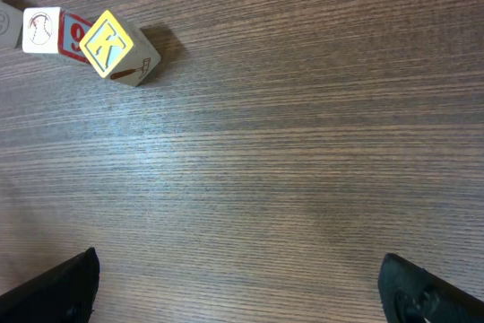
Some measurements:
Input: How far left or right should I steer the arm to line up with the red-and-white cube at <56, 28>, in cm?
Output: 11.8 centimetres to the left
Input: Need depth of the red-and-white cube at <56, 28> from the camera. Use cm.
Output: 18.4 centimetres
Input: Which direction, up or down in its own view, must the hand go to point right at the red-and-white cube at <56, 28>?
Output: up
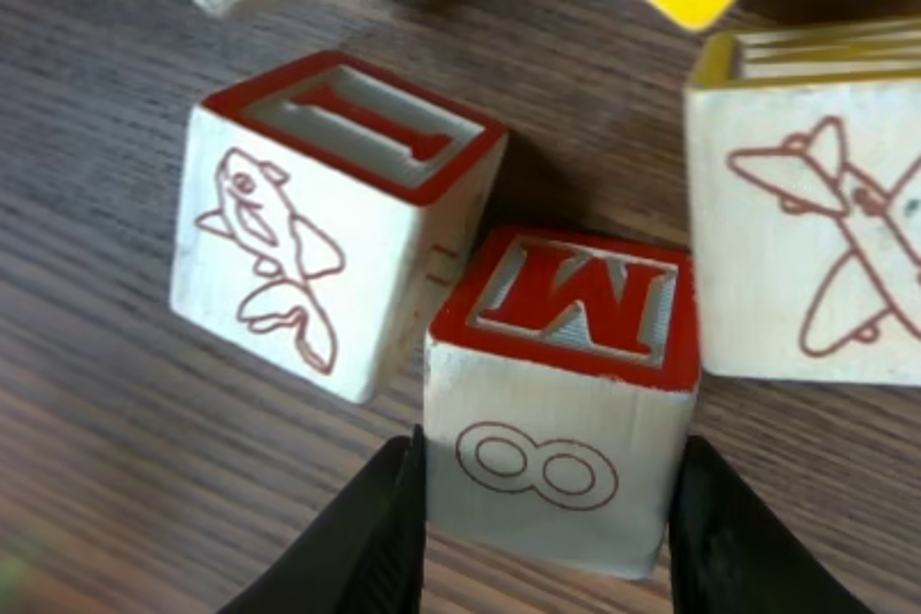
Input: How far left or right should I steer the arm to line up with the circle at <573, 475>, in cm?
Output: 0.3 centimetres to the right
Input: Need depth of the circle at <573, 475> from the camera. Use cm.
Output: 8.6 centimetres
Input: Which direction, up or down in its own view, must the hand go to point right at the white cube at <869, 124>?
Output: up
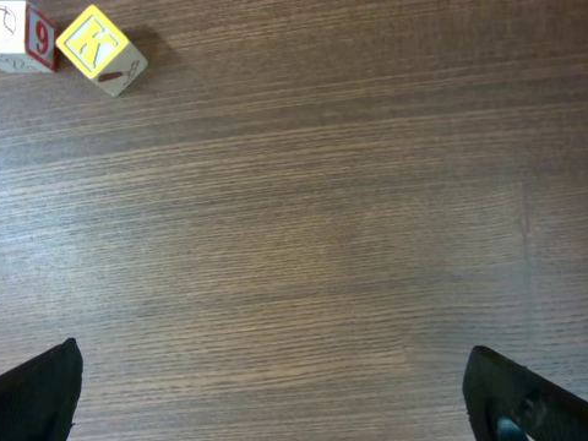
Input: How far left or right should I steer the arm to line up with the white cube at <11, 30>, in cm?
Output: 14.3 centimetres to the left
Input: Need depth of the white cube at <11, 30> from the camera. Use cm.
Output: 21.3 centimetres
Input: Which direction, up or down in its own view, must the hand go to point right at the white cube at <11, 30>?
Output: up
